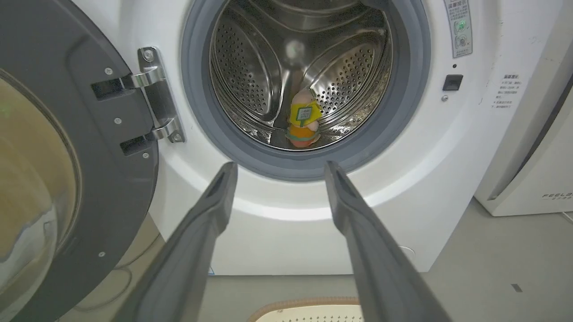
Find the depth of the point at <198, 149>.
37.4cm
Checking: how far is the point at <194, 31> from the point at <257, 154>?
21.4cm
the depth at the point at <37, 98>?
20.7cm
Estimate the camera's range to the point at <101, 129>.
25.6cm
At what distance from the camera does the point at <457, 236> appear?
63.8cm
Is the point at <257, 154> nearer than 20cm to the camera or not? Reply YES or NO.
NO
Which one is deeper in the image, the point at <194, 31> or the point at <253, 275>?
the point at <253, 275>
